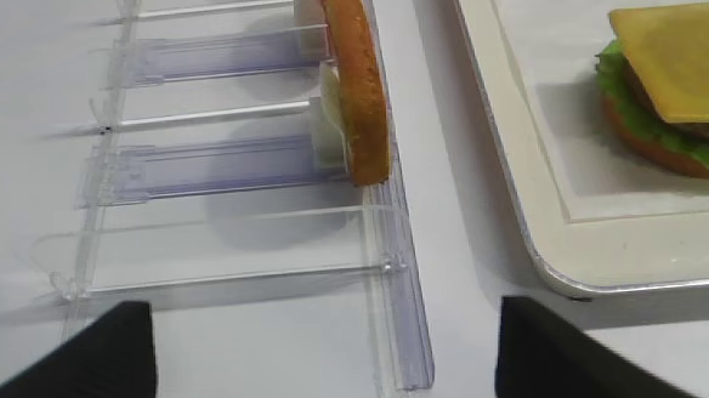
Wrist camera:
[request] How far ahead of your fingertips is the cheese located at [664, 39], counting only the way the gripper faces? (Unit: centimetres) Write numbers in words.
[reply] twenty-three centimetres
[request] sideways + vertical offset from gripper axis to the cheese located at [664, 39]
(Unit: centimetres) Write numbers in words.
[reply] eighteen centimetres right / three centimetres up
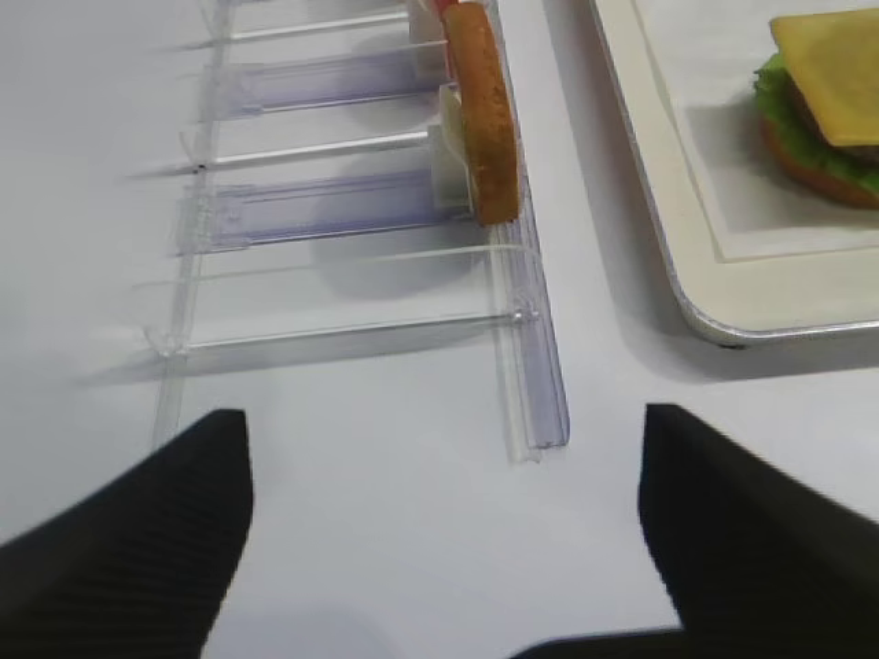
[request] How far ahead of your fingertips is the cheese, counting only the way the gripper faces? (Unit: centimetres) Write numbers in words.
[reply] twenty-three centimetres
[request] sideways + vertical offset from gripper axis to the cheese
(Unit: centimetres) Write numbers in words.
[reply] eighteen centimetres right / six centimetres up
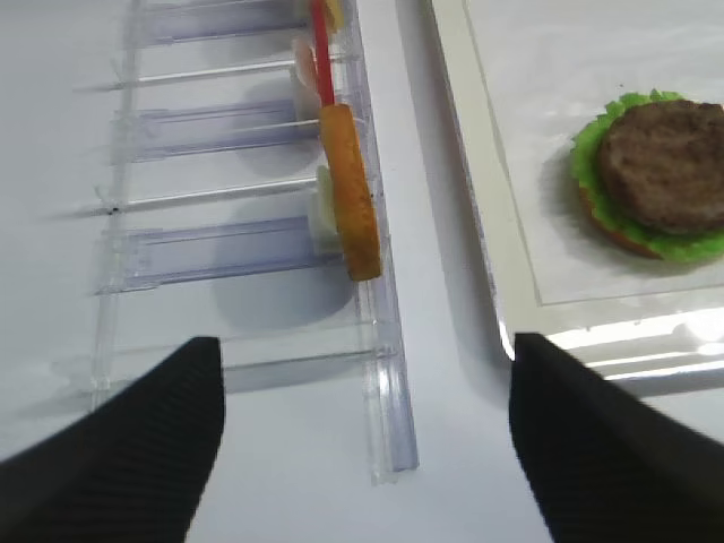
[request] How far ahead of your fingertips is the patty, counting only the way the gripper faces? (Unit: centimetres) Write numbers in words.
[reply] twenty-two centimetres
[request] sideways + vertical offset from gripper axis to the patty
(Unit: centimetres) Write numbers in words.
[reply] seventeen centimetres right / zero centimetres up
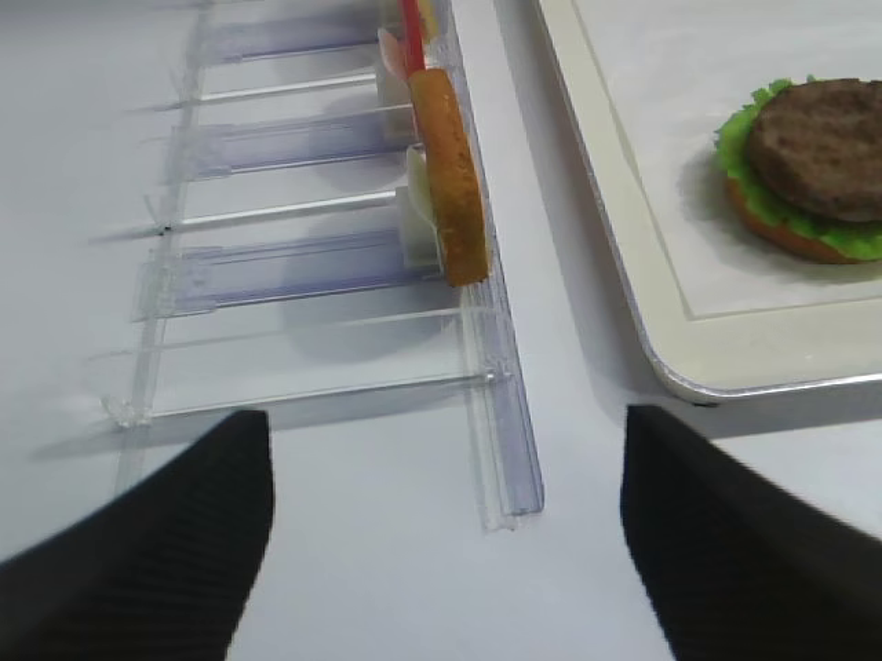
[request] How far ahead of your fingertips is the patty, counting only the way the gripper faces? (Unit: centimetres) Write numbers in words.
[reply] twenty-two centimetres
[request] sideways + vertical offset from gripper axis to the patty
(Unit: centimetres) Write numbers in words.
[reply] seventeen centimetres right / two centimetres up
